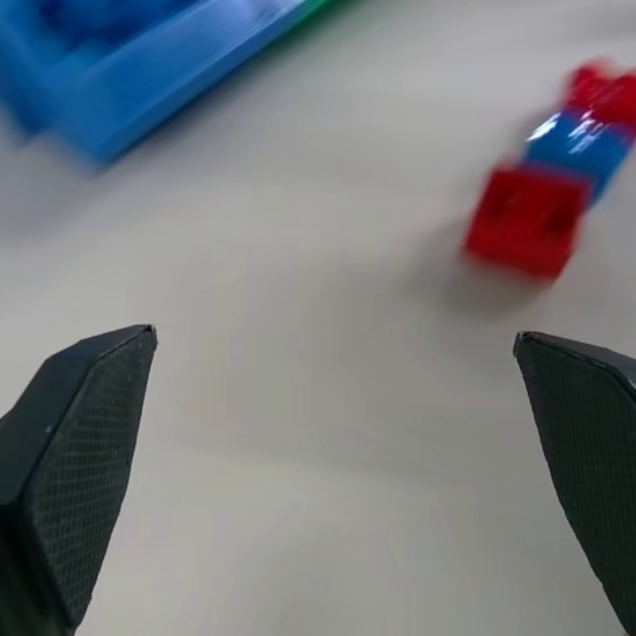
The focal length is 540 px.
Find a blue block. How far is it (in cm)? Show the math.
Position in the image: (571, 142)
Edge pixels: (541, 124), (615, 172)
Size in pixels = √((615 − 541)² + (172 − 124)²) = 88 px
Actual size ≈ 3.1 cm
Depth = focal length × actual size / size in pixels = 540 × 3.1 / 88 = 19.0 cm
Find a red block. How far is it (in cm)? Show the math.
Position in the image: (525, 222)
Edge pixels: (479, 204), (576, 233)
Size in pixels = √((576 − 479)² + (233 − 204)²) = 101 px
Actual size ≈ 3.1 cm
Depth = focal length × actual size / size in pixels = 540 × 3.1 / 101 = 16.6 cm
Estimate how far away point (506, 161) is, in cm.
20.7
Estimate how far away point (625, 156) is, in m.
0.187
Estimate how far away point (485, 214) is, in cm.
17.4
